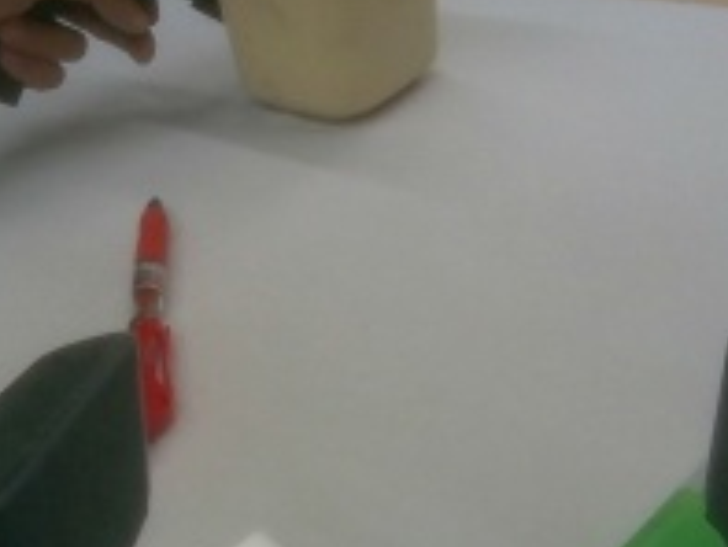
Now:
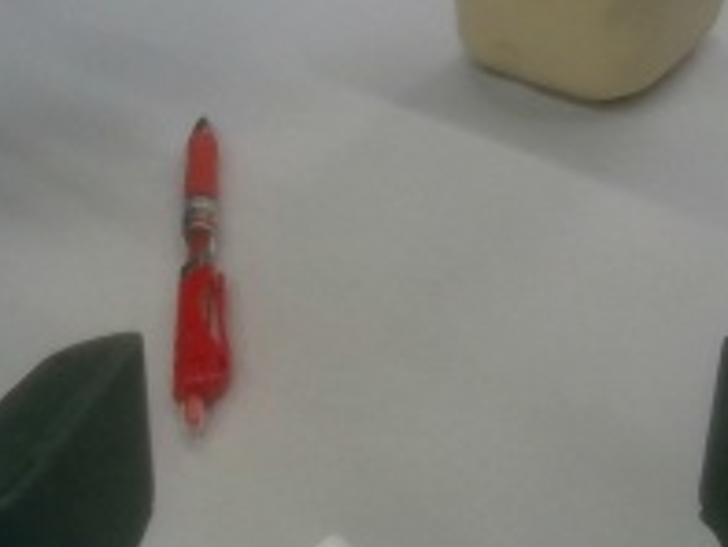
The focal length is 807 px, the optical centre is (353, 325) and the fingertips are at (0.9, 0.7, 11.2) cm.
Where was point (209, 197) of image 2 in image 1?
[158, 262]
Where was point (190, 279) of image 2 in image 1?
[136, 329]
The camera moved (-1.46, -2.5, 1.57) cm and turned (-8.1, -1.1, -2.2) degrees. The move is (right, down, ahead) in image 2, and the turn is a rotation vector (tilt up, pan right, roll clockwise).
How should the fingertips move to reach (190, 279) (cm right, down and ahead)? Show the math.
Match in image 1: (136, 329)
Lens distortion: small
Corrected for the turn = (136, 329) rotated by (8.1, 1.1, 2.2) degrees = (153, 206)
Parallax in y = 206 - 279 = -73 px
Pixels from centre = 206 - 325 = -119 px
Depth = (focal length × move down - pixels from centre × move ahead) / parallax = (807 × (-2.5) - (-119) × 1.57) / (-73) = (-2017.5 - (-186.83)) / (-73) = -1830.67 / (-73) = 25.1 cm
Right of the camera = (x - centre x) × depth / focal length = (190 - 353) × 25.1 / 807 = -5.1 cm
Down from the camera = (y - centre y) × depth / focal length = (279 - 325) × 25.1 / 807 = -1.4 cm
Offset = (right, down, depth) - fingertips = (-5.1, -1.4, 25.1) - (0.9, 0.7, 11.2) = (-6.0, -2.1, 13.9) cm
If I closed now, would that point be between the fingertips? no
